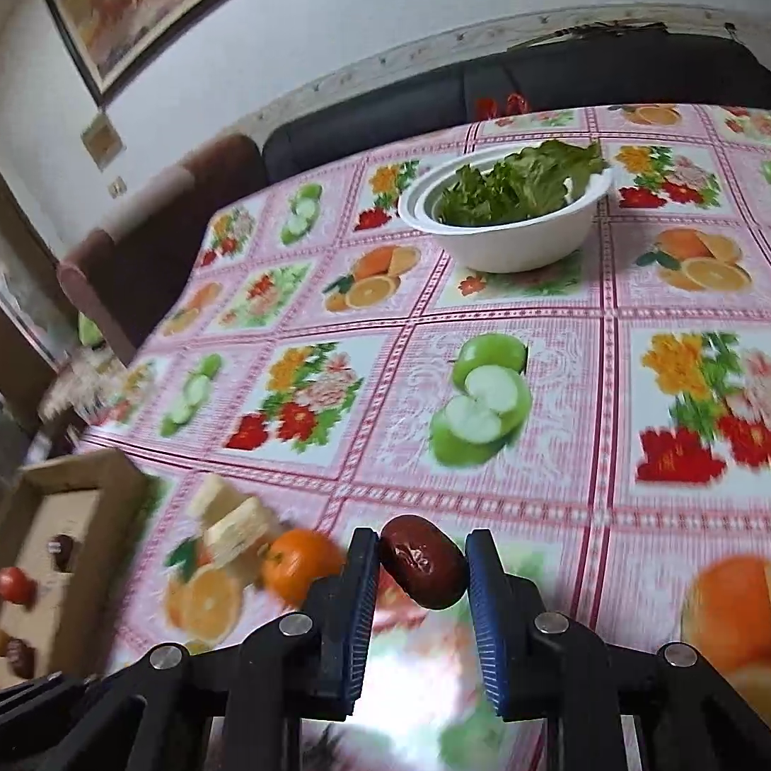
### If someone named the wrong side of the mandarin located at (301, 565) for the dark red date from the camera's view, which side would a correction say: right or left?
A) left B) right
B) right

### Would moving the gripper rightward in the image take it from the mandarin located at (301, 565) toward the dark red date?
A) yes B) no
A) yes

